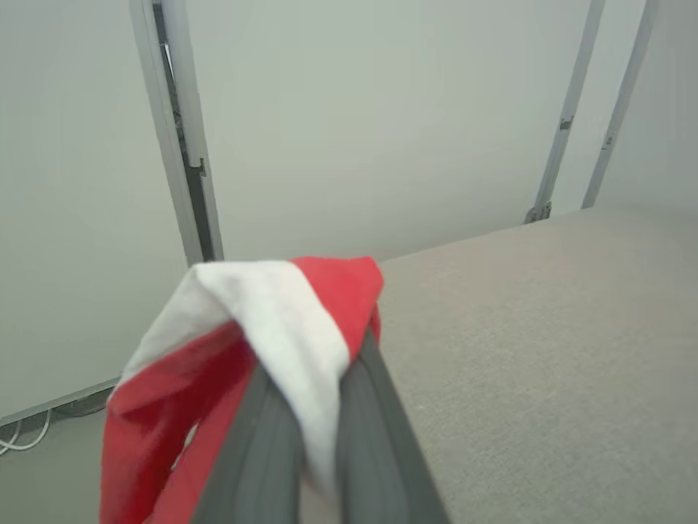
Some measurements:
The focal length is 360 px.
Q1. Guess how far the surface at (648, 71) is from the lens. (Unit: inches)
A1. 35.4

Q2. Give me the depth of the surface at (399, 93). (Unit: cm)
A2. 74.7

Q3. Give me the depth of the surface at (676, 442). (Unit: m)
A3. 0.313

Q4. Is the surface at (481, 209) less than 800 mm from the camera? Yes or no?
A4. no

